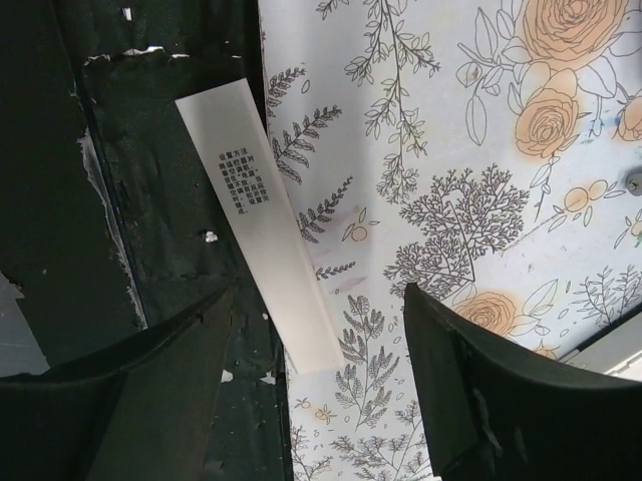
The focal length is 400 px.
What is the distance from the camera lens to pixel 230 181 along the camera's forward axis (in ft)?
0.53

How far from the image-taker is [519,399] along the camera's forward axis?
62 mm

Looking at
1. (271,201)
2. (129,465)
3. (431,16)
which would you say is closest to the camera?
(129,465)

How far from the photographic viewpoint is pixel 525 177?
0.17 m

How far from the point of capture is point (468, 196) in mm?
176

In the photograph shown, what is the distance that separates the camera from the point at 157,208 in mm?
170

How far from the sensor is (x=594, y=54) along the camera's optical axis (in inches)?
5.86

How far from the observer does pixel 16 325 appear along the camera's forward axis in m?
0.19

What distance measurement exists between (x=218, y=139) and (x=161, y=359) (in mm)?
97

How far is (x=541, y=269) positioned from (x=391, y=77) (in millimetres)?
125

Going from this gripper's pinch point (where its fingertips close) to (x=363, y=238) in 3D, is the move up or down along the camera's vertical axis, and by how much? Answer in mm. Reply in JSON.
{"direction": "up", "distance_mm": 22}

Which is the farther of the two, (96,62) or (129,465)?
(96,62)

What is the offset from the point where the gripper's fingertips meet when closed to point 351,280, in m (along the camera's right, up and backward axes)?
(0.016, 0.002, -0.044)

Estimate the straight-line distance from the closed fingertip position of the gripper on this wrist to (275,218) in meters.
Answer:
0.04

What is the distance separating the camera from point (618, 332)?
0.22m

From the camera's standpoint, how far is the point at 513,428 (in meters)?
0.06

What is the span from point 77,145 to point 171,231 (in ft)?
0.16

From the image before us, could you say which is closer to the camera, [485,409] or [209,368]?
[485,409]

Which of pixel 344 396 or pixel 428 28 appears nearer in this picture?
pixel 428 28

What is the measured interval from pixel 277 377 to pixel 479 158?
15.9 centimetres

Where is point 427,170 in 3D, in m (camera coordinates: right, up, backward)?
(0.045, 0.032, -0.168)

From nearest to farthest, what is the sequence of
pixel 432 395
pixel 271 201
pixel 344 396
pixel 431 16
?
pixel 432 395 < pixel 431 16 < pixel 271 201 < pixel 344 396

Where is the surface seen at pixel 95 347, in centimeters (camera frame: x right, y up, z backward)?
(-11.7, -5.3, -20.2)

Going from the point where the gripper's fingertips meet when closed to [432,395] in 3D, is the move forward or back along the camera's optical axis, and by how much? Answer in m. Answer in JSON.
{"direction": "back", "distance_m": 0.040}

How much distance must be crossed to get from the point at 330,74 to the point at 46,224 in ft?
0.44

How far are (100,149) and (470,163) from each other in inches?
5.98

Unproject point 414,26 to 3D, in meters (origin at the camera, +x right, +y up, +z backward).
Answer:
(0.033, 0.078, -0.140)
